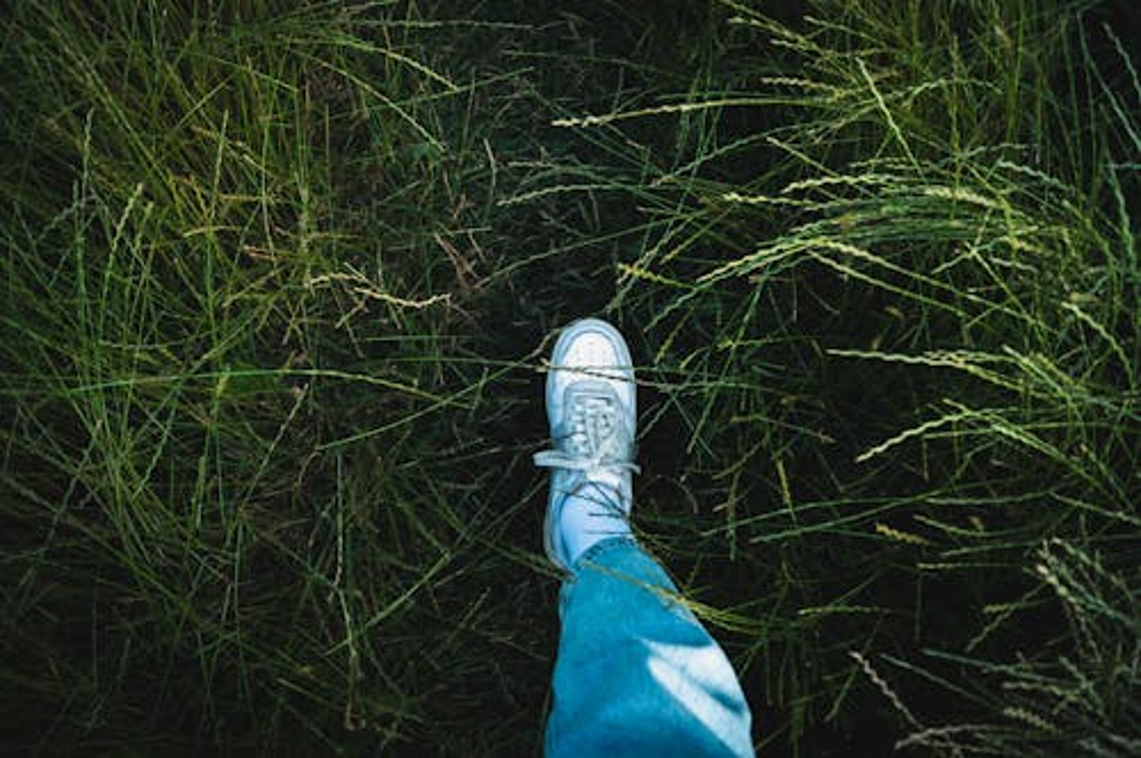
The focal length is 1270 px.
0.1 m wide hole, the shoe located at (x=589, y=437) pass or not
Yes.
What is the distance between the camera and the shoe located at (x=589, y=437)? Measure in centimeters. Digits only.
131.9
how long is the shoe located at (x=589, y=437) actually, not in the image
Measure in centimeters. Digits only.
26.0
